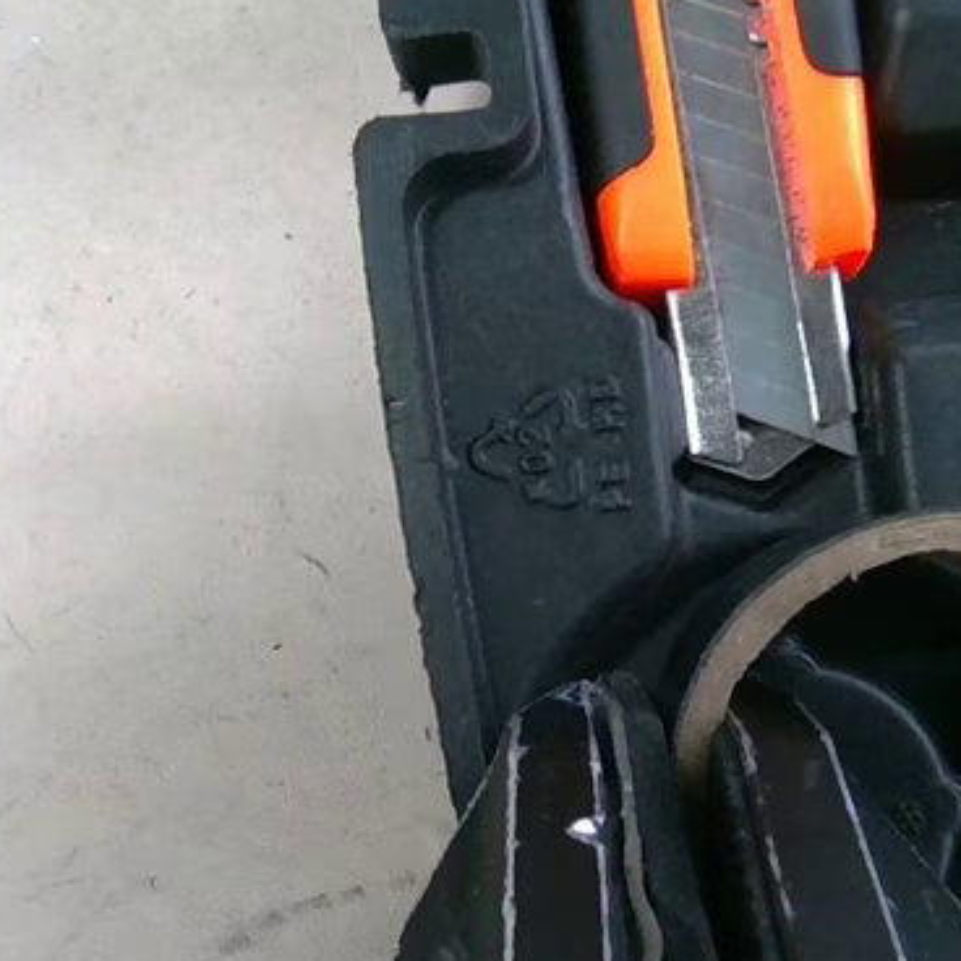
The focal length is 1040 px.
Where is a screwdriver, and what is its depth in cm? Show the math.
Position in the image: (714, 77)
Opposite edges: (595, 231), (874, 204)
Size in the image = √((874 - 595)² + (231 - 204)²) = 280 px
Real size ≈ 2.8 cm
Depth = focal length × real size / size in the image = 1040 × 2.8 / 280 = 10.4 cm
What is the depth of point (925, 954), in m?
0.061
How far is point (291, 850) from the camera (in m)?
0.122
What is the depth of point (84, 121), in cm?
12.6
